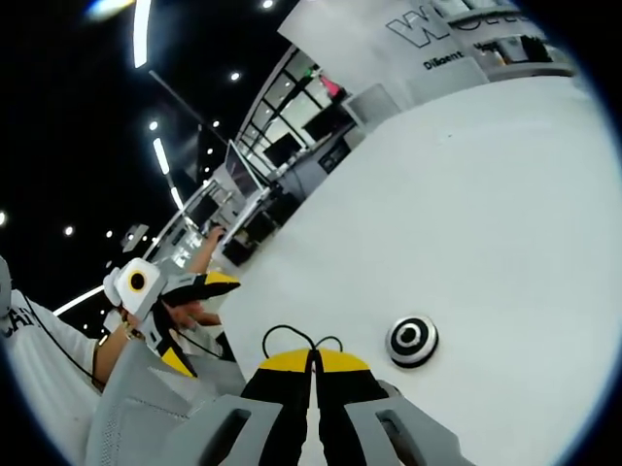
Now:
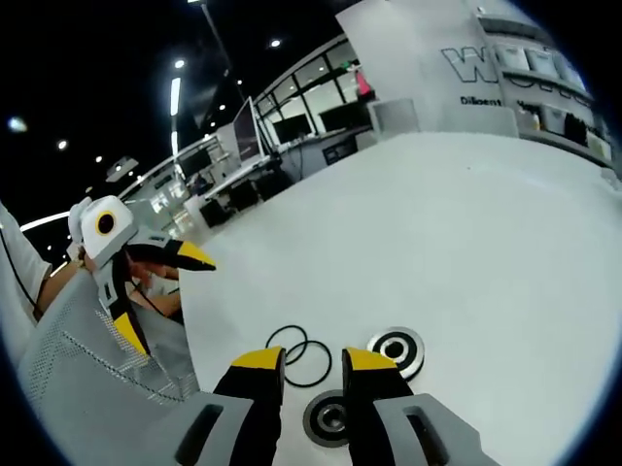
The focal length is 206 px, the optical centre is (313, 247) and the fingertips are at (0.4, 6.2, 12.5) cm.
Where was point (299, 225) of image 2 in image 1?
[316, 243]
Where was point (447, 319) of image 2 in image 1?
[454, 296]
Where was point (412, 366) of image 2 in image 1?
[426, 347]
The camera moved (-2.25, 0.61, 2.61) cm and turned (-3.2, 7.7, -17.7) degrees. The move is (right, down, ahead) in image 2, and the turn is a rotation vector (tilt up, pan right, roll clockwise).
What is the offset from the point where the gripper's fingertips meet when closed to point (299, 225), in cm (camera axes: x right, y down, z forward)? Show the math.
In image 1: (316, 243)
Lens distortion: small
Without the rotation = (316, 243) rotated by (3.2, -7.7, 17.7) degrees = (291, 228)
Disparity in x = 291 − 299 = -8 px, too small to triangulate
Depth by eye ≈ 37.0 cm
Right of the camera = (x − centre x) × depth ÷ focal length = (299 − 313) × 37.0 ÷ 206 = -2.5 cm
Down from the camera = (y − centre y) × depth ÷ focal length = (225 − 247) × 37.0 ÷ 206 = -4.0 cm
Offset = (right, down, depth) − fingertips = (-2.5, -4.0, 37.0) − (0.4, 6.2, 12.5) = (-2.9, -10.2, 24.5) cm
If I closed now, would that point be between the fingertips? no
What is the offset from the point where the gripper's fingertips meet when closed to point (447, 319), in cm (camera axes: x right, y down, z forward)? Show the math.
In image 1: (454, 296)
Lens distortion: too large to triangulate
Depth by eye ≈ 13.3 cm
Right of the camera ≈ 10.8 cm
Down from the camera ≈ 5.8 cm
Offset = (right, down, depth) − fingertips = (10.8, 5.8, 13.3) − (0.4, 6.2, 12.5) = (10.4, -0.4, 0.8) cm
If I closed now, would that point be between the fingertips? no
